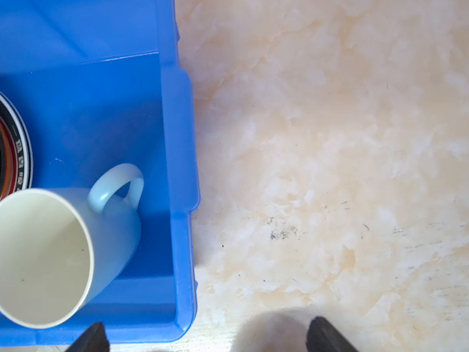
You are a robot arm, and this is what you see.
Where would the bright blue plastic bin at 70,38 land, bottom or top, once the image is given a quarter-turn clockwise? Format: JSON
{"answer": "top"}
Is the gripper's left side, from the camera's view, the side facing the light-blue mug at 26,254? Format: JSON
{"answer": "yes"}
